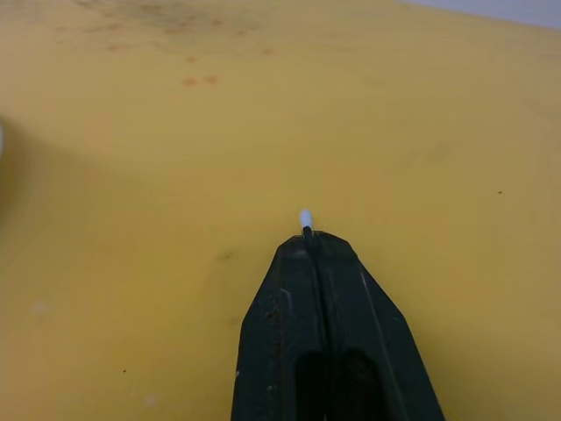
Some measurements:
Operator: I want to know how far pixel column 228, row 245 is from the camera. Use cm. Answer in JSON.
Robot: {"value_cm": 10.3}
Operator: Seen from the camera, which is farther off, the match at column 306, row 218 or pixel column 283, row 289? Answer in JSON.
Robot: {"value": "match at column 306, row 218"}
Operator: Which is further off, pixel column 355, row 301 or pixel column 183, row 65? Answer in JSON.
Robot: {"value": "pixel column 183, row 65"}
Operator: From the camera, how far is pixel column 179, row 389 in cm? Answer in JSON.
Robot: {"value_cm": 7.5}
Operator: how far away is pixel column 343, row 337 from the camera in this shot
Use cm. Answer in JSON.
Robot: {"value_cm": 6.1}
